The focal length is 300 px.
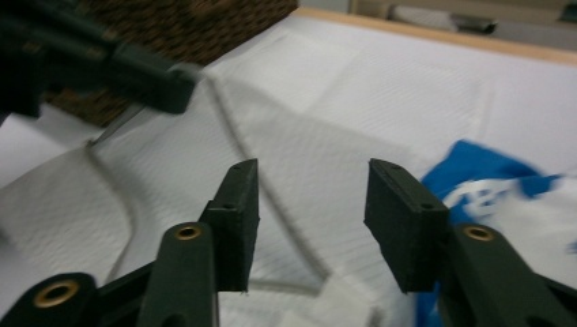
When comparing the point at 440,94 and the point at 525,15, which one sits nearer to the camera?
the point at 440,94

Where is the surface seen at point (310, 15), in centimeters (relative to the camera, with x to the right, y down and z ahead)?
(3.6, -23.4, 46.8)

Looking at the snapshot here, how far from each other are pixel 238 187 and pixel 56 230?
0.655 ft

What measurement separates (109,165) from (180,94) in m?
0.142

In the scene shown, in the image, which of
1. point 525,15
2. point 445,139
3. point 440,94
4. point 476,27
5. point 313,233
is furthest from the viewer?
point 476,27

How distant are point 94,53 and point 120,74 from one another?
0.042ft

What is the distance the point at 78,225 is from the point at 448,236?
237mm

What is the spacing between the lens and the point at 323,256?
0.606 feet

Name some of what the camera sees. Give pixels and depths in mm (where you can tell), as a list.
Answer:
- garment (490, 184): 162 mm
- mesh (320, 116)

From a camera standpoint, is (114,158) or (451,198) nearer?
(451,198)

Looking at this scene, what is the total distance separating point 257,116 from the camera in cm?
28.6

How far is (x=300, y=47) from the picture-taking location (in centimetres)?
39.1

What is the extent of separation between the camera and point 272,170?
0.778 ft

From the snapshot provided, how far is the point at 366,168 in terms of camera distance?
0.769ft

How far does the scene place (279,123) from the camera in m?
0.278

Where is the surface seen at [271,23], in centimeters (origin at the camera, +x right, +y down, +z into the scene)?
(-2.5, -20.8, 44.0)

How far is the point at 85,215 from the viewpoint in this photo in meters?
0.216

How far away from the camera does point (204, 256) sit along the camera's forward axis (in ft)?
0.199
